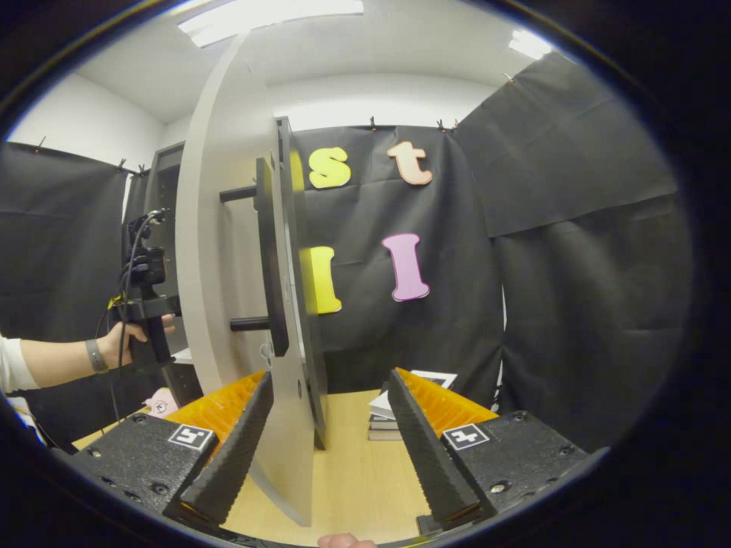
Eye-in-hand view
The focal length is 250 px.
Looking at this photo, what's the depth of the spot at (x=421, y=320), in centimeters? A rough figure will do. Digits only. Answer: 108
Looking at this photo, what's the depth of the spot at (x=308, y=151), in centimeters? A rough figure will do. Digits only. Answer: 107
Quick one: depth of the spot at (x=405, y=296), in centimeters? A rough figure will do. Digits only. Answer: 108
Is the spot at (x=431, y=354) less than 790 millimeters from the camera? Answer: no
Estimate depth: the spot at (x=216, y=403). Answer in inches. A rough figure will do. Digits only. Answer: 3
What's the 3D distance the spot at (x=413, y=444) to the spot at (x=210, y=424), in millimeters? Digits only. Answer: 89
